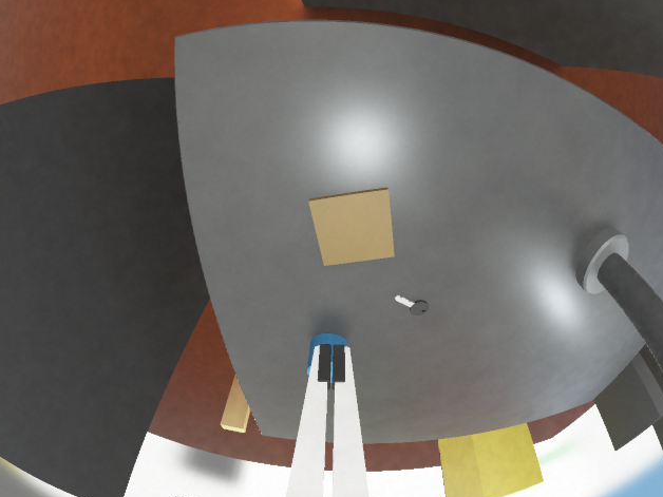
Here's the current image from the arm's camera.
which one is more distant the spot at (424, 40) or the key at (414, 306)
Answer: key at (414, 306)
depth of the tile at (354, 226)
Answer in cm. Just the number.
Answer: 22.5
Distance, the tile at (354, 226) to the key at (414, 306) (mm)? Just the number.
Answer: 113
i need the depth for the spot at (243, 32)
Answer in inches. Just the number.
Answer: 5.9
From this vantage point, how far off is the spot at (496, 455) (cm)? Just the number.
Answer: 89.4
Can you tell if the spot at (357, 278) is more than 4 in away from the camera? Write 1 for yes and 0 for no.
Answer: 1
